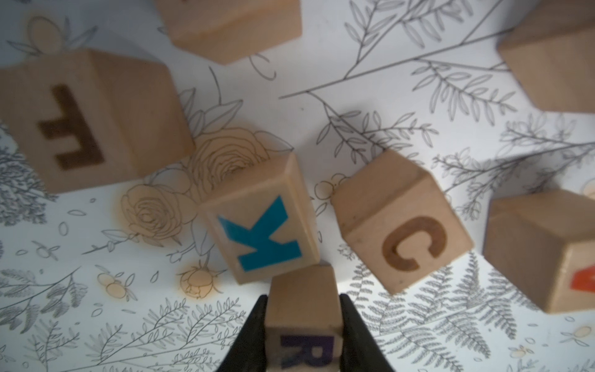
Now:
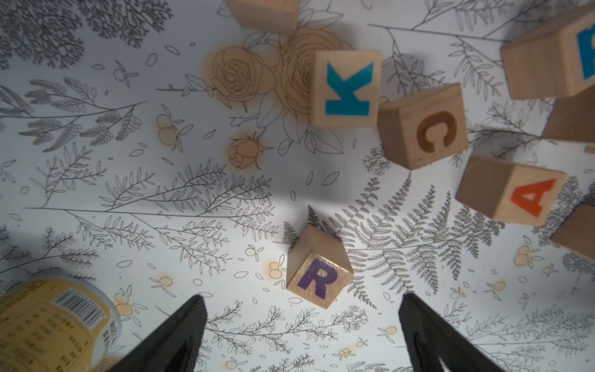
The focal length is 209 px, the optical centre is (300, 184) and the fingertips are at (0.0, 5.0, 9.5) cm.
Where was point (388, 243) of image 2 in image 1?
[405, 323]
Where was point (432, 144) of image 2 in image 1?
[413, 260]
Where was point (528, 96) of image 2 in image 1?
[566, 108]
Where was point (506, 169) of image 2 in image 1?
[555, 245]
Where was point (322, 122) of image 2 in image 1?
[245, 279]
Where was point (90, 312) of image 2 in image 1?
out of view
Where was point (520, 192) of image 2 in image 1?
[584, 275]
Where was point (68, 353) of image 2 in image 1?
out of view
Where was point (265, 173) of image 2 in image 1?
[229, 294]
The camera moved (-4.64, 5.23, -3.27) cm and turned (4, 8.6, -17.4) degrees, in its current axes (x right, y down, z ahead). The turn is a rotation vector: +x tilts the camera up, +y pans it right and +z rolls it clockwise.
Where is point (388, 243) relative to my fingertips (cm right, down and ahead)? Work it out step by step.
Same point in image 1: (405, 323)
Lens distortion: small
With the camera's turn undone = (405, 323) rotated by (-4, -8.6, 17.4) degrees = (326, 359)
Parallax in y = 359 − 243 = 116 px
Pixels from centre = 359 − 184 = 175 px
Depth = (focal length × move down − pixels from centre × move ahead) ÷ parallax = (209 × 5.23 − 175 × (-3.27)) ÷ 116 = (1093.07 − (-572.25)) ÷ 116 = 1665.32 ÷ 116 = 14.4 cm
Right of the camera ≈ 6.0 cm
Down from the camera ≈ 3.8 cm
Offset = (right, down, depth) − fingertips = (6.0, 3.8, 14.4) − (0.0, 5.0, 9.5) = (6.0, -1.2, 4.9) cm
Between the fingers? no
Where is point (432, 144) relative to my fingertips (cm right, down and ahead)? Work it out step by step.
Same point in image 1: (413, 260)
Lens distortion: small
With the camera's turn undone = (413, 260) rotated by (-4, -8.6, 17.4) degrees = (350, 297)
Parallax in y = 297 − 144 = 153 px
Pixels from centre = 297 − 184 = 113 px
Depth = (focal length × move down − pixels from centre × move ahead) ÷ parallax = (209 × 5.23 − 113 × (-3.27)) ÷ 153 = (1093.07 − (-369.51)) ÷ 153 = 1462.58 ÷ 153 = 9.6 cm
Right of the camera = (x − centre x) × depth ÷ focal length = (432 − 300) × 9.6 ÷ 209 = 6.1 cm
Down from the camera = (y − centre y) × depth ÷ focal length = (144 − 184) × 9.6 ÷ 209 = -1.8 cm
Offset = (right, down, depth) − fingertips = (6.1, -1.8, 9.6) − (0.0, 5.0, 9.5) = (6.1, -6.8, 0.1) cm
Between the fingers? no
